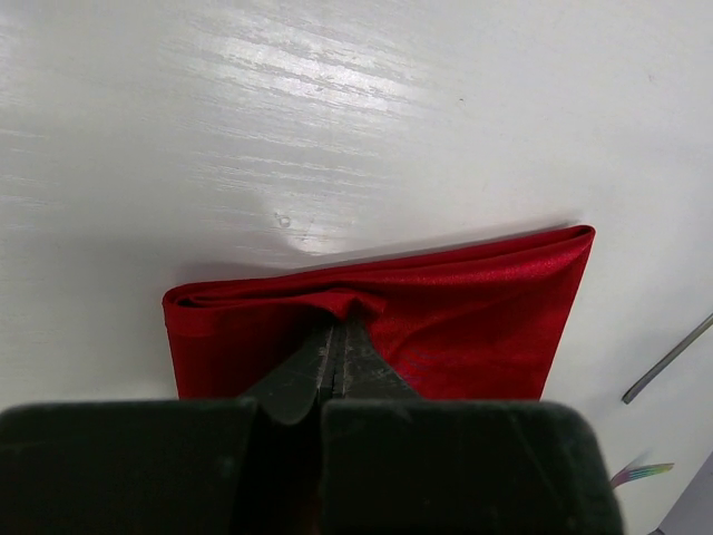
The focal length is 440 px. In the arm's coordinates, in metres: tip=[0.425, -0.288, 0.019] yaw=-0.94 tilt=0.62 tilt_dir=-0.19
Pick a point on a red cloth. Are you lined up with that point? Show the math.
Red cloth: pixel (466, 322)
Where the gripper would land if lowered vertically: (335, 312)
Gap right in the image ≈ 0.057 m
Gap up in the image ≈ -0.019 m
Image right, in the arm's axes = (cos(yaw), sin(yaw)) = (cos(-0.94), sin(-0.94)) = (0.590, -0.808)
Image up, in the arm's axes = (-sin(yaw), cos(yaw)) = (0.808, 0.590)
Move = gap right × image right + gap up × image up = 0.057 × (0.590, -0.808) + (-0.019) × (0.808, 0.590) = (0.018, -0.057) m
Goal = tip + move = (0.425, -0.288) + (0.018, -0.057) = (0.443, -0.345) m
Distance to move = √(0.018² + (-0.057)²) = 0.060 m
Lined up (within 0.02 m)? 0.060 ≥ 0.02, so no
